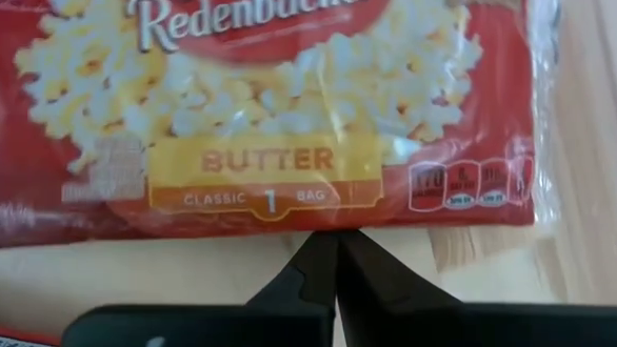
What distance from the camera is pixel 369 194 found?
3.50 inches

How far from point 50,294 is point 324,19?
118 mm

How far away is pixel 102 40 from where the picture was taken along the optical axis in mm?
83

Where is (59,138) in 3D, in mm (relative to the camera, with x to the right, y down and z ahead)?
(-62, -9, 83)

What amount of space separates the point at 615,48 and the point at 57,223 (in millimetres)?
176

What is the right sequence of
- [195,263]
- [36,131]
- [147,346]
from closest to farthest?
[147,346] < [36,131] < [195,263]

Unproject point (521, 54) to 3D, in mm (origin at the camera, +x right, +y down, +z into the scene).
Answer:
(56, -31, 92)

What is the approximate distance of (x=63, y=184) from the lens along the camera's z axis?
83 mm

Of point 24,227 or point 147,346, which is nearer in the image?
point 147,346

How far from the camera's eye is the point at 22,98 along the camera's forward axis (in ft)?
0.269

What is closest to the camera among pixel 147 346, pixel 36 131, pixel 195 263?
pixel 147 346

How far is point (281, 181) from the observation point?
0.286 ft

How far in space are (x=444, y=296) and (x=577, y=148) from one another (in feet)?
0.293

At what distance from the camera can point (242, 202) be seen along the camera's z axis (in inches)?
3.41

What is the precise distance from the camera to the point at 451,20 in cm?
8.9

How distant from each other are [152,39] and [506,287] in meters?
0.133

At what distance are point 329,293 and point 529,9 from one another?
3.54 inches

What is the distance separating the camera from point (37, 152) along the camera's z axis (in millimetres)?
82

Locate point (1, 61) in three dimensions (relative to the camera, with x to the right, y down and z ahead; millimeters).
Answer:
(-75, -28, 81)

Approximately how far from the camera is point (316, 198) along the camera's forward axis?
0.088m

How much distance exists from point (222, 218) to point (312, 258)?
0.084 ft

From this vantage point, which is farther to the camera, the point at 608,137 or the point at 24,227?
the point at 608,137
